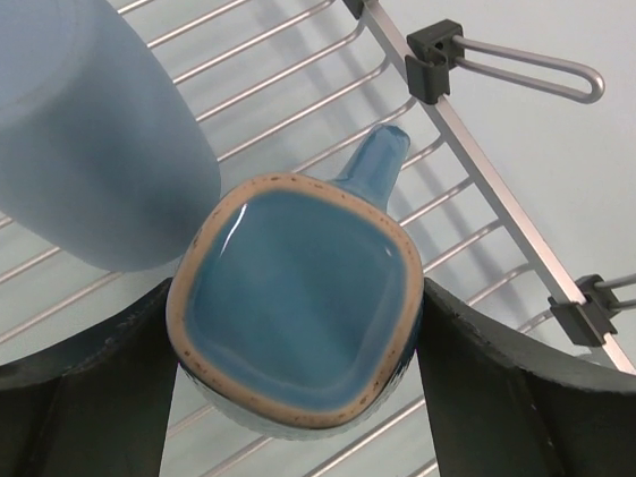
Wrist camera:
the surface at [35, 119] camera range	9.8 cm
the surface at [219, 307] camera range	9.0 cm
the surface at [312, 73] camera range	26.5 cm
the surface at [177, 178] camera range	15.0 cm
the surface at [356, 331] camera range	9.1 cm
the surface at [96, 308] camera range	23.1 cm
